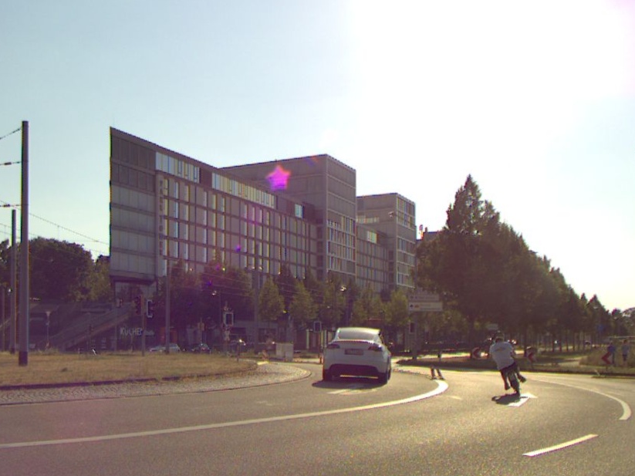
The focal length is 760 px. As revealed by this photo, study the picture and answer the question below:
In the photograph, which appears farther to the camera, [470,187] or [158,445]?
[470,187]

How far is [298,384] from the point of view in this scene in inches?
757

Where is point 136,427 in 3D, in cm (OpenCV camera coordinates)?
(-250, 252, 1017)

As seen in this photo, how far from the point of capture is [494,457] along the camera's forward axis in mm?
9130

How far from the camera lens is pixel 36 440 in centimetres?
876

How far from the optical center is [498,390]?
19478 mm

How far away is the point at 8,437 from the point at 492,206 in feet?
204

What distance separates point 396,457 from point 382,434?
1957 mm

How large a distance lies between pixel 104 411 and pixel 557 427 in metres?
7.04

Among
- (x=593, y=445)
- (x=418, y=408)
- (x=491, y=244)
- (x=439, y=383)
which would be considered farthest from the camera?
(x=491, y=244)

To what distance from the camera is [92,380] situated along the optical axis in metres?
16.9

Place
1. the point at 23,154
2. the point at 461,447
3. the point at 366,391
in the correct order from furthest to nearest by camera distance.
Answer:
the point at 23,154 → the point at 366,391 → the point at 461,447

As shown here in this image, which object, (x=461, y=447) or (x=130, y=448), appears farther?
(x=461, y=447)

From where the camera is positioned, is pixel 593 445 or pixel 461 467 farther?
pixel 593 445

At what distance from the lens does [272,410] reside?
12.8m

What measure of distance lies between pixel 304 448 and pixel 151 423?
9.39 feet

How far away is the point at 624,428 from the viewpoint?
1251cm

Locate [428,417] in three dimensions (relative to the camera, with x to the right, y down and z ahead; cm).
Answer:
(180, 285, 1284)

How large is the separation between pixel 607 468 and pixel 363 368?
13.6m

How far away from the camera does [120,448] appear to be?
862 cm

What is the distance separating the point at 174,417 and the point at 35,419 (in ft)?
7.02

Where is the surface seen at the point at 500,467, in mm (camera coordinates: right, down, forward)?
(1907, 2352, 8382)

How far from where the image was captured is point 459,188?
6880 cm
